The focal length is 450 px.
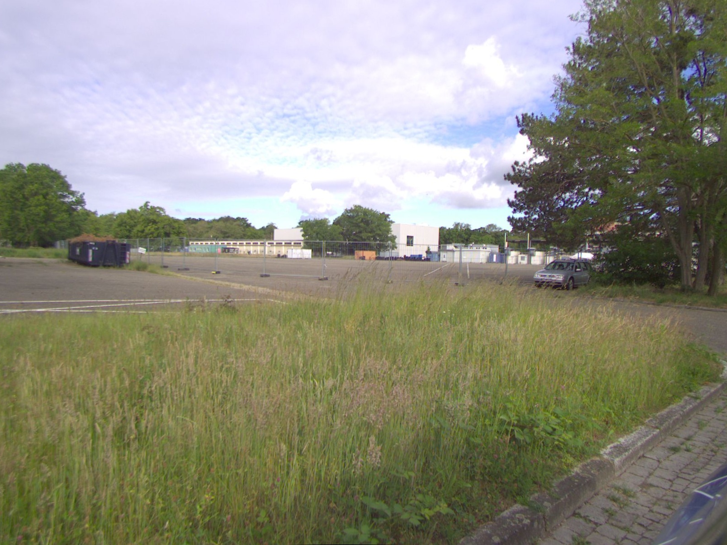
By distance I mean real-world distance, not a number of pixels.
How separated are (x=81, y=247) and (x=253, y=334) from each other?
28.2 metres

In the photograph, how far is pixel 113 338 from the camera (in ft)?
15.2

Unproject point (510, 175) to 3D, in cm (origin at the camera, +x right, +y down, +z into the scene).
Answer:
(883, -565, 2754)

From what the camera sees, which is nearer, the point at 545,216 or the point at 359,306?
the point at 359,306

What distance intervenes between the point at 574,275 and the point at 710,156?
8199mm

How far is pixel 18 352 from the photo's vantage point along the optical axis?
173 inches

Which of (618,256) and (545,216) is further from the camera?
(545,216)

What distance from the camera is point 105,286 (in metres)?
13.6

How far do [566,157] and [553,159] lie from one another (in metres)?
0.62

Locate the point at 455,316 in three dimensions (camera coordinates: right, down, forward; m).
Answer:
(1.33, 0.61, 6.55)

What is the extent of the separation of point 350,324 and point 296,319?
81 cm

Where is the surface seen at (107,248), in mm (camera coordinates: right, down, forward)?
(-16092, -1481, 27700)

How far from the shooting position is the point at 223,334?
5.28 metres

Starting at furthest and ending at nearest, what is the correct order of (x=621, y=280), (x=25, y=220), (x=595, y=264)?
1. (x=25, y=220)
2. (x=595, y=264)
3. (x=621, y=280)

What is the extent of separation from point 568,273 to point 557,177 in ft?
23.8

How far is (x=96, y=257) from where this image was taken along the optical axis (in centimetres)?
2736

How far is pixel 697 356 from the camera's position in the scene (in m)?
6.58

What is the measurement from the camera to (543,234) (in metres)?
26.9

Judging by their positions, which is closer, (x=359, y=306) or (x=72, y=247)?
(x=359, y=306)

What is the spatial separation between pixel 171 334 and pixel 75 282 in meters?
12.6

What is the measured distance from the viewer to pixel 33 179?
6417 centimetres

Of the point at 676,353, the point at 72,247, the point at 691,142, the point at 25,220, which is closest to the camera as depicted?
the point at 676,353

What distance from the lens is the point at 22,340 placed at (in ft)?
15.1
